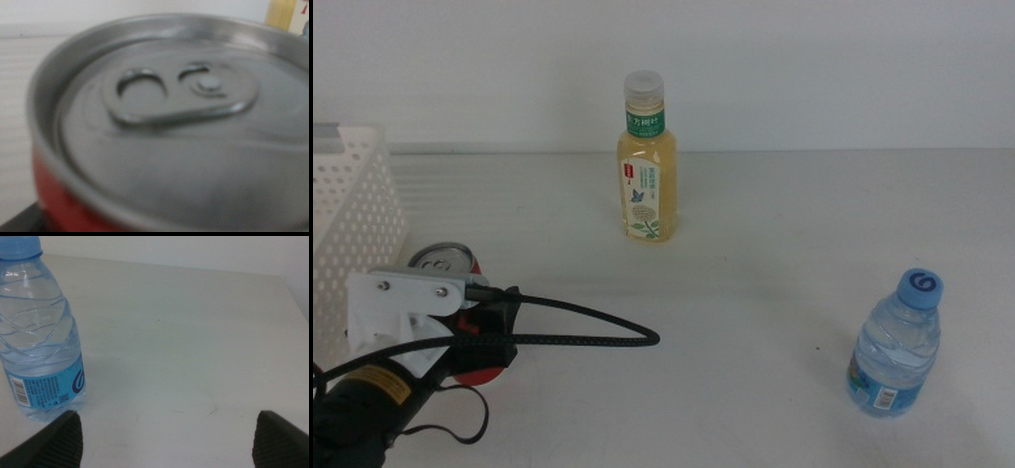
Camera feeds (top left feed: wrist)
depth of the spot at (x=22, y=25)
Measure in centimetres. 38.9 centimetres
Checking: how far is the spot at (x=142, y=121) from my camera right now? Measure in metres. 0.224 metres
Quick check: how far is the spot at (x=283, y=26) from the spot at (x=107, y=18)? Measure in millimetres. 237 millimetres
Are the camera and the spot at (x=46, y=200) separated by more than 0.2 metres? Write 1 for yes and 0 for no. 0
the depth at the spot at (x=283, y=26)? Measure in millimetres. 253 millimetres
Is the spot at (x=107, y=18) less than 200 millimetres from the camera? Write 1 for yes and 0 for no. 0
